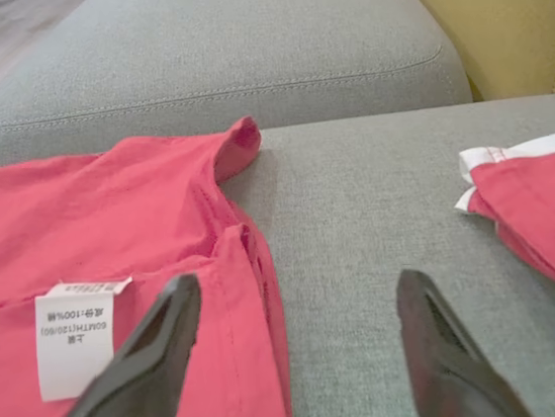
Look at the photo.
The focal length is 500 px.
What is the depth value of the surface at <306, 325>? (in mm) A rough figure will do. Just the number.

178

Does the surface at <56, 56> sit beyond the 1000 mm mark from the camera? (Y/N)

N

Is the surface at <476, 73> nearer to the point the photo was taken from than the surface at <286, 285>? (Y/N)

N

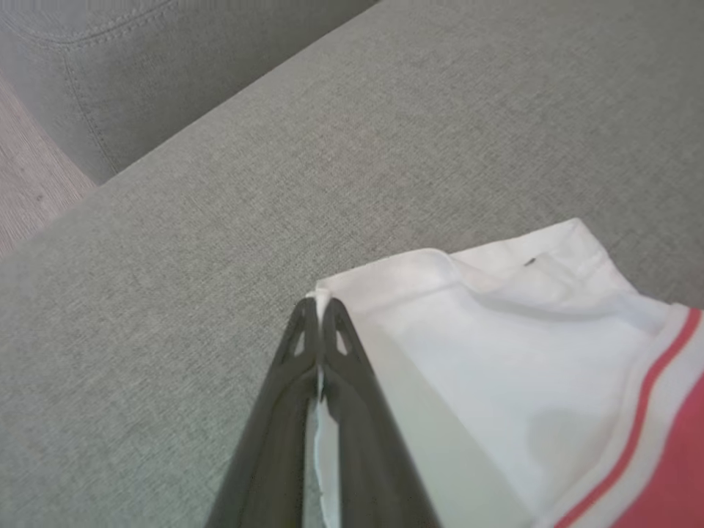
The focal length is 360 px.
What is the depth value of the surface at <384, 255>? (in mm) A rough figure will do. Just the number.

151

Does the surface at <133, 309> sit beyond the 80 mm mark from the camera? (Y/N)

Y

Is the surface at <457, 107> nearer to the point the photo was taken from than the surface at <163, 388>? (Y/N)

N

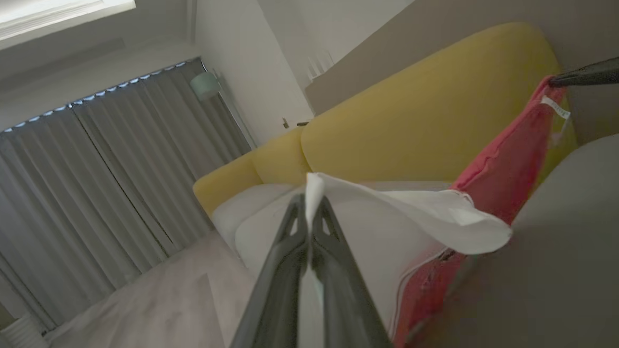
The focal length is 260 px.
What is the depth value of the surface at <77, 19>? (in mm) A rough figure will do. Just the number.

2082

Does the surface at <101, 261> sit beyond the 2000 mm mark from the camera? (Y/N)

Y

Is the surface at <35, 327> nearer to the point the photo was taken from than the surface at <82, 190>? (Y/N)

Y

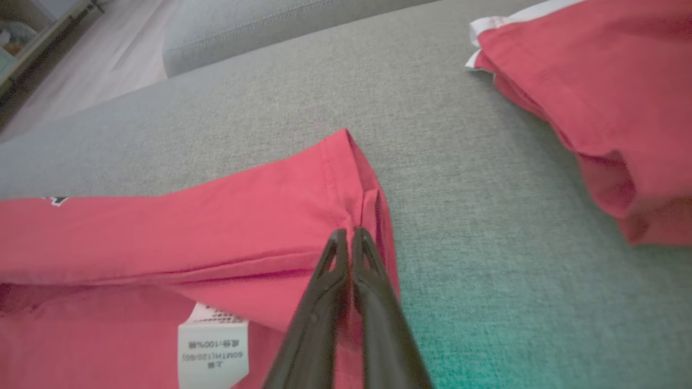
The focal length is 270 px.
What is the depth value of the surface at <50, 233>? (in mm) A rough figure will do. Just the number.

158

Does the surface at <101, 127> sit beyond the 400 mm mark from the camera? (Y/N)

N

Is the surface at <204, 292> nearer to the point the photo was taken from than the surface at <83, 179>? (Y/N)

Y

